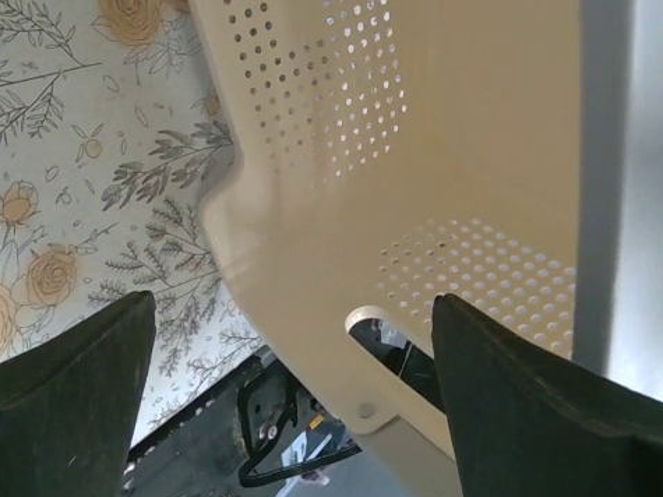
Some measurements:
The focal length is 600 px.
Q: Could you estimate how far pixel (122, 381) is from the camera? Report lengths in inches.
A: 4.8 inches
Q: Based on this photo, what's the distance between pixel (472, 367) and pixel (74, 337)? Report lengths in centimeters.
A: 7.6 centimeters
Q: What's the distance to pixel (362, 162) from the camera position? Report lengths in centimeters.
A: 38.9 centimeters
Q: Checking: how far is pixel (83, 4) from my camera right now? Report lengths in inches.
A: 10.6 inches
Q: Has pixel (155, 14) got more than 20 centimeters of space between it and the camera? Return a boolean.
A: true
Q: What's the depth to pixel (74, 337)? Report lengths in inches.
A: 4.3 inches
